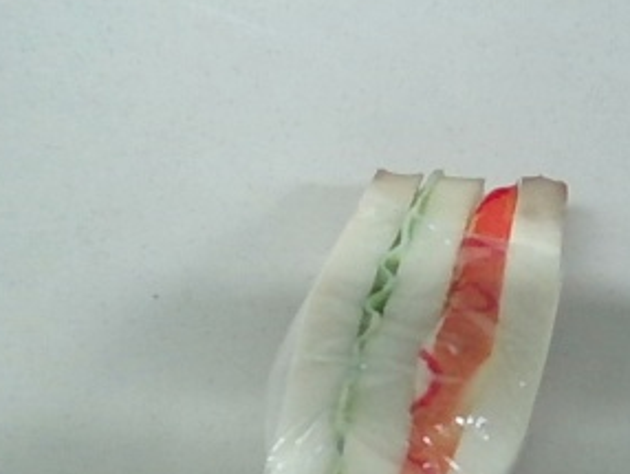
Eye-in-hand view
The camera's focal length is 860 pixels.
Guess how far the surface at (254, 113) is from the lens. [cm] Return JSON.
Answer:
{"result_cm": 23.2}
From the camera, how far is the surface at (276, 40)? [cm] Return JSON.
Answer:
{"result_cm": 23.0}
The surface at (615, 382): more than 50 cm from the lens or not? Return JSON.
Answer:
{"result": false}
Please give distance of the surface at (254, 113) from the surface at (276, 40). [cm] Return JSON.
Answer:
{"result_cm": 1.9}
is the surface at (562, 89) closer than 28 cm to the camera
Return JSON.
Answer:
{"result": true}
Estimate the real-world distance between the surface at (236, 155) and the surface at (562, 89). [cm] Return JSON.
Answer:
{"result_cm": 8.8}
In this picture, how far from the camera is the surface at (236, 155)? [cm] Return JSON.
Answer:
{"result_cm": 23.4}
